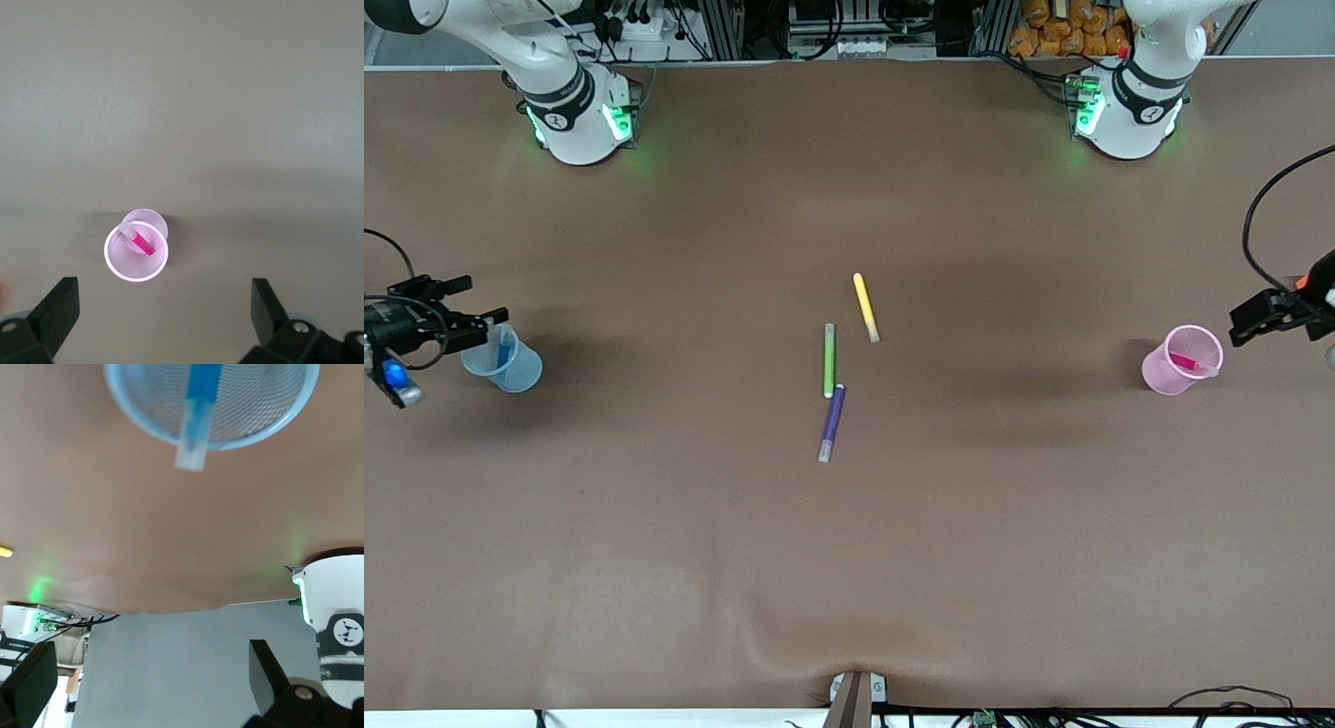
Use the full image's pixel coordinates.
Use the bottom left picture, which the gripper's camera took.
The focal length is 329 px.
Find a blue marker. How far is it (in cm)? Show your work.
Location: (202, 393)
Edges: (187, 392), (216, 397)
Size in pixels = sqrt((216 - 187)**2 + (397 - 392)**2) = 29 px
Actual size ~ 1.5 cm
Depth = focal length * actual size / size in pixels = 329 * 1.5 / 29 = 17.0 cm
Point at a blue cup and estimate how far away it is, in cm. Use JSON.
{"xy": [273, 402], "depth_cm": 16.5}
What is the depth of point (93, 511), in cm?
46.7
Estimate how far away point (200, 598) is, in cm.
81.2
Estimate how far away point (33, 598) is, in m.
1.029
